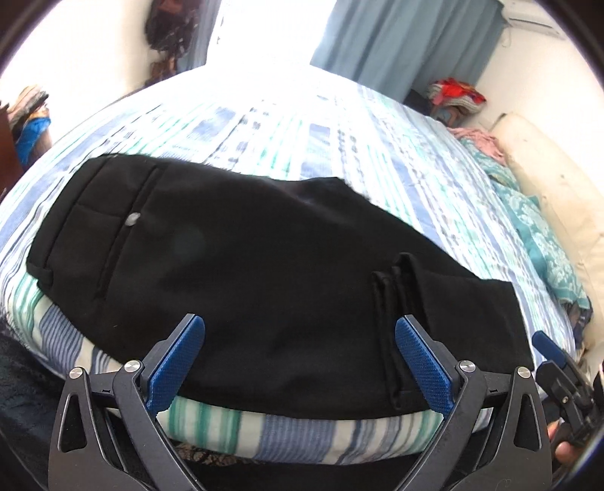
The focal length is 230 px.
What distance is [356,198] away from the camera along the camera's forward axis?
265mm

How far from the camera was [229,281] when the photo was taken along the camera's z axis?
16.7cm

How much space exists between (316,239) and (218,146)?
0.769ft

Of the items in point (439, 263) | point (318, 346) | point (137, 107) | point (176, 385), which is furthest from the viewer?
point (137, 107)

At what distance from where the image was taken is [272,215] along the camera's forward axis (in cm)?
20.3

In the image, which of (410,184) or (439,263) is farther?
(410,184)

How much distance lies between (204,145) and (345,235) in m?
0.261

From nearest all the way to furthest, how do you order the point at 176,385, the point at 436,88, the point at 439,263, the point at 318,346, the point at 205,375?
the point at 176,385, the point at 205,375, the point at 318,346, the point at 439,263, the point at 436,88

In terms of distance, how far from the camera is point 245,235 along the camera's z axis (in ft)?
0.608

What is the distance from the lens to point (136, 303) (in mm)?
125

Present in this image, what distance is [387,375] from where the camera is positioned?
0.165 meters

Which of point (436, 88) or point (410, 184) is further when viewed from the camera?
point (436, 88)

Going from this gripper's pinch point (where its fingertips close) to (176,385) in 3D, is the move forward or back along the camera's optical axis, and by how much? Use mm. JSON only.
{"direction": "back", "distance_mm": 56}

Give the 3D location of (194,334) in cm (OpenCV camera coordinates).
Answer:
(-5.1, 4.0, 9.9)

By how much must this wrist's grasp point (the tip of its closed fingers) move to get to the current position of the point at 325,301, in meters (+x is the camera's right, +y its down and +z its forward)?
(0.022, 0.009, 0.061)

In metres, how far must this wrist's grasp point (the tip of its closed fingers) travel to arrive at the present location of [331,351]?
0.062

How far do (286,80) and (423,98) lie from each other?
1.854 meters

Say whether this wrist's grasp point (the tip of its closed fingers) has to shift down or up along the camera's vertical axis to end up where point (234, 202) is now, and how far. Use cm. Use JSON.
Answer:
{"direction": "up", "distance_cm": 7.5}

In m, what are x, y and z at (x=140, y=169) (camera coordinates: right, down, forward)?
(-0.146, -0.074, 0.169)

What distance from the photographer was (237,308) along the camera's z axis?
16.1cm

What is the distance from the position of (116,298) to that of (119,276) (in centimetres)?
1.6

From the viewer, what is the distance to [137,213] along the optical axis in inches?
5.95

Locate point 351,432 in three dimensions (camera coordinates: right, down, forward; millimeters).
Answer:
(39, 138, 133)

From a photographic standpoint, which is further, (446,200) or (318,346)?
(446,200)

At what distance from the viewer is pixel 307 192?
0.253m

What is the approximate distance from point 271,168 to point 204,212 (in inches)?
6.77

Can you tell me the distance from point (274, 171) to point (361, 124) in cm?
46.3
